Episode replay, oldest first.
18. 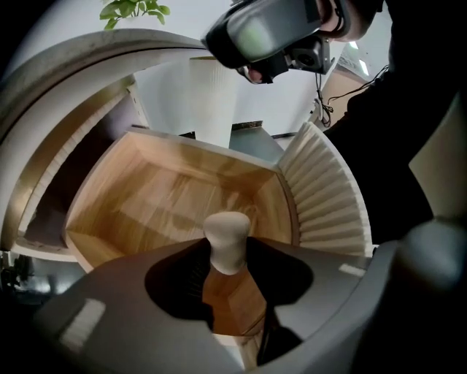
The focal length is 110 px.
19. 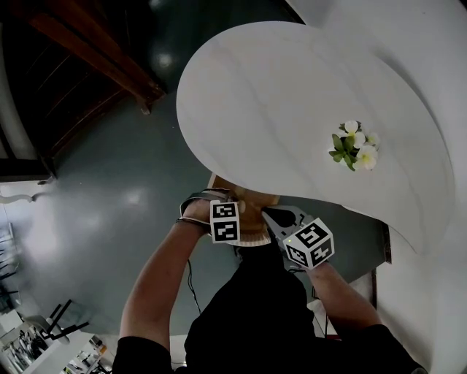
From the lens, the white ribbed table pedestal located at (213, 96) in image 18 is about 52.5 cm away.
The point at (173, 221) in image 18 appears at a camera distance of 17.8 cm.
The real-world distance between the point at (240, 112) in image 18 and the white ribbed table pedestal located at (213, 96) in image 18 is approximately 61.8 cm.
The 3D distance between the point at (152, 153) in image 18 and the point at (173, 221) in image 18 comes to 14.4 cm.
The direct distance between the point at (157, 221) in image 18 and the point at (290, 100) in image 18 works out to 163.4 cm.
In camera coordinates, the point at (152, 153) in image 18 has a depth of 19.3 cm.
